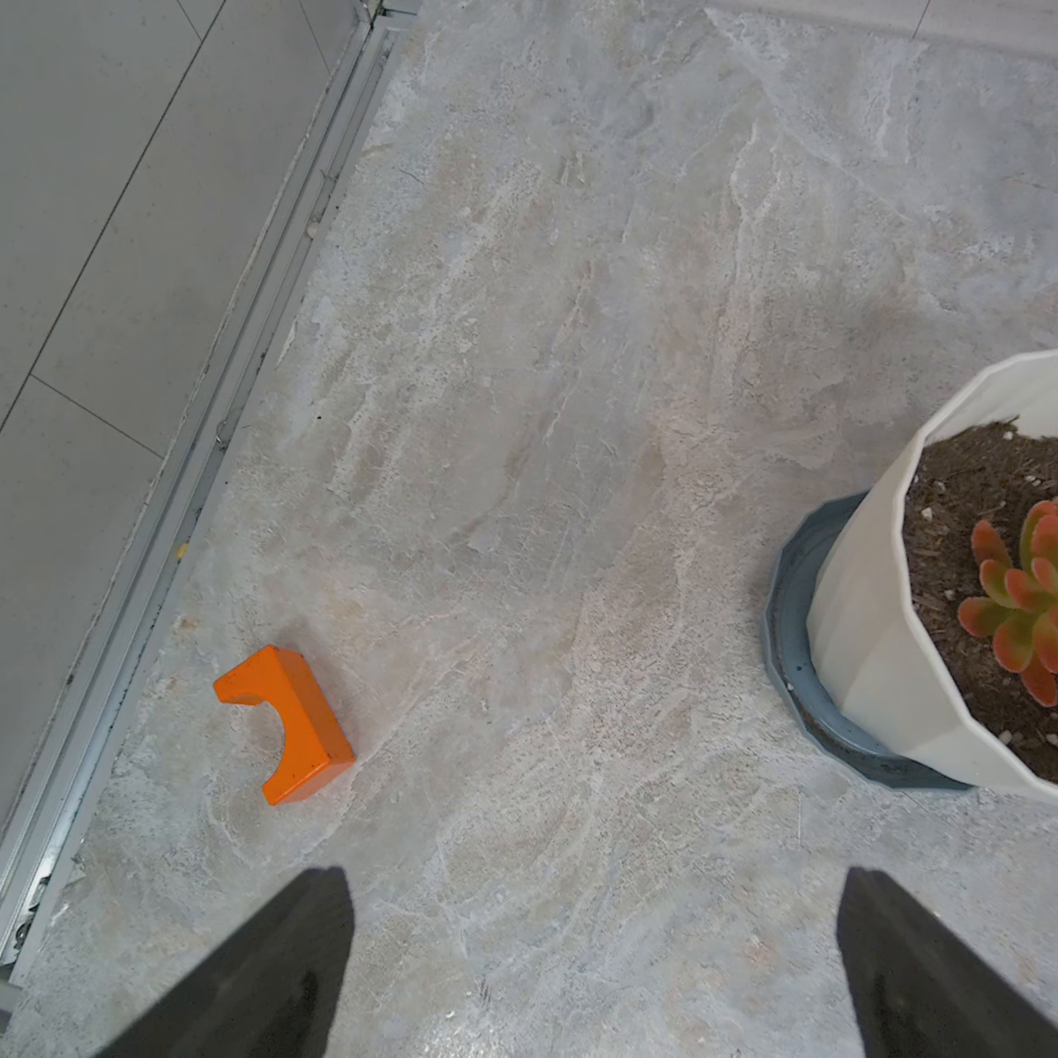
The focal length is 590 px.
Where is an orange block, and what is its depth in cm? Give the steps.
Position in the image: (275, 677)
Opposite edges: (248, 658), (317, 789)
Apparent size = sqrt((317 - 248)^2 + (789 - 658)^2) = 148 px
Physical size: about 6.4 cm
Depth = focal length * physical size / apparent size = 590 * 6.4 / 148 = 25.5 cm
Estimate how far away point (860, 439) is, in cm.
32.2
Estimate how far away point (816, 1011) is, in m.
0.254
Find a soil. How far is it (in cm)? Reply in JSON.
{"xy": [992, 472], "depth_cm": 22.5}
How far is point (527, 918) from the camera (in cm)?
26.4
